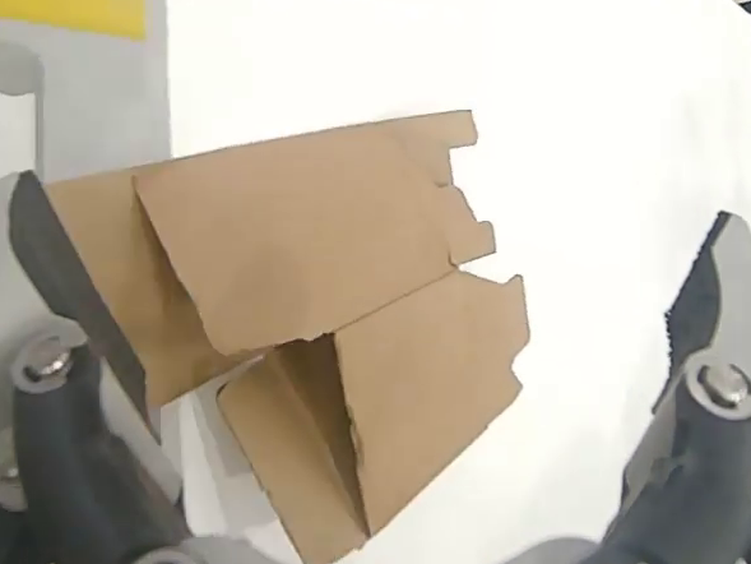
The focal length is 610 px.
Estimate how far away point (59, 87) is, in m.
0.740
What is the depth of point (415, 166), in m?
0.281
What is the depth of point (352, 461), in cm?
22.3
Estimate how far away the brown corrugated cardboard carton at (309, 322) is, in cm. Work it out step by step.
Actual size ≈ 14.7 cm
Edge pixels: (256, 145), (373, 532)
Size in pixels = √((373 - 256)² + (532 - 145)²) = 404 px
Depth = focal length · actual size / size in pixels = 610 · 14.7 / 404 = 22.2 cm
